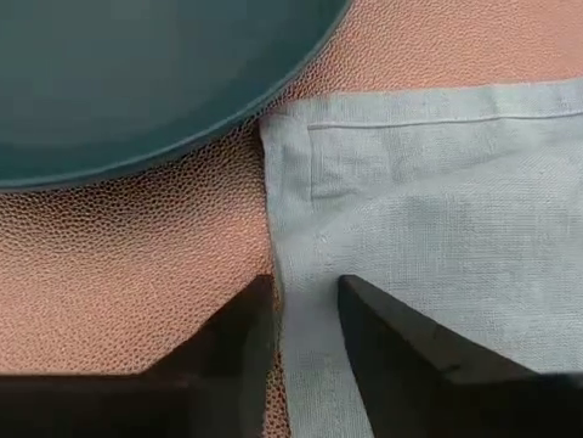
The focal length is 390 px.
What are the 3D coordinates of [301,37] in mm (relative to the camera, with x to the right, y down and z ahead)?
(3, -57, 123)

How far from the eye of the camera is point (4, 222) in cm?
11.4

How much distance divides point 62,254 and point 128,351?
0.116 feet

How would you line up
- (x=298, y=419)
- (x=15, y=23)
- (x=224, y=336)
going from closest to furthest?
1. (x=224, y=336)
2. (x=298, y=419)
3. (x=15, y=23)

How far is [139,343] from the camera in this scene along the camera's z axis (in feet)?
0.359

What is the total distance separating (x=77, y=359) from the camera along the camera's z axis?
0.348 feet

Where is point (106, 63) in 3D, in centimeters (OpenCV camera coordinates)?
(-6.0, -5.0, 12.3)

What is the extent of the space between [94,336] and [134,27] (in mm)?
99

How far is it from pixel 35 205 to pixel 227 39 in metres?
0.081

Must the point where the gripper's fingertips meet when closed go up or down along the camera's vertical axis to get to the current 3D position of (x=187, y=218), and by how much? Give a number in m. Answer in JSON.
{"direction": "up", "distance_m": 0.019}

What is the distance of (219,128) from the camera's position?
0.096m

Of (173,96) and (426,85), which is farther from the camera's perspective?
(426,85)

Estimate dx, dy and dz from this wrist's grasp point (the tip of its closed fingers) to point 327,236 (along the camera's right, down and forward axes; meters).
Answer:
(0.007, -0.014, 0.006)

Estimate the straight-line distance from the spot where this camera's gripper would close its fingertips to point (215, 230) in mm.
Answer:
34

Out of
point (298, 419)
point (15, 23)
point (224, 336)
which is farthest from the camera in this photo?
point (15, 23)

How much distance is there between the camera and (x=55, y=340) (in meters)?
0.107

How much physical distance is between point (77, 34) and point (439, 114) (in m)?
0.126

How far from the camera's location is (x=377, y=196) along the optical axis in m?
0.123

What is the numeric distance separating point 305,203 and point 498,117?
0.258 feet

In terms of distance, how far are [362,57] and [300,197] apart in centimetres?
6.3

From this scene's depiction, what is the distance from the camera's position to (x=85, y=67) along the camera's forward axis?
0.400 feet

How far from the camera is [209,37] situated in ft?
0.426

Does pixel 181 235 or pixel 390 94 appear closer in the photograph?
pixel 181 235

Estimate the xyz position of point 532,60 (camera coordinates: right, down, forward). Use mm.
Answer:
(91, -60, 154)

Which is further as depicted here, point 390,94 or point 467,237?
point 390,94

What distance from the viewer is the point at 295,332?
10.7 centimetres

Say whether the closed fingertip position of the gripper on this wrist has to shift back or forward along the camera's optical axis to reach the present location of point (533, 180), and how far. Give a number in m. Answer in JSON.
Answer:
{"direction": "forward", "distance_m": 0.020}
